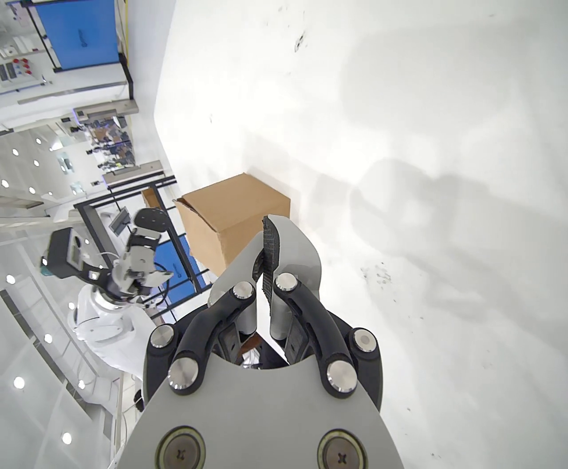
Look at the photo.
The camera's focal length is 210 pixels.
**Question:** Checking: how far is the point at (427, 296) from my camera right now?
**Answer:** 5.0 inches

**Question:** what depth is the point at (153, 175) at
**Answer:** 146.3 inches

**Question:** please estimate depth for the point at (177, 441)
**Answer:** 1.8 inches

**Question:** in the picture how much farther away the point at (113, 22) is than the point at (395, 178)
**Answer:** 95.4 inches

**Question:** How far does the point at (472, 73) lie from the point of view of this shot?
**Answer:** 2.8 inches

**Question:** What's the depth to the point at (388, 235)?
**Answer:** 5.3 inches

